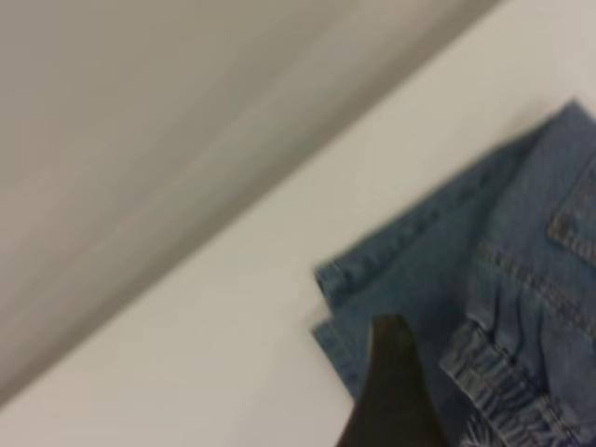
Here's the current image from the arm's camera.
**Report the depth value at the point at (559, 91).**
Depth: 49 cm.

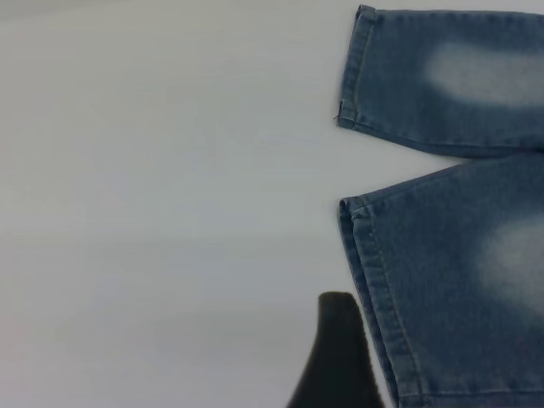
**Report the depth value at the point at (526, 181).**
Depth: 52 cm.

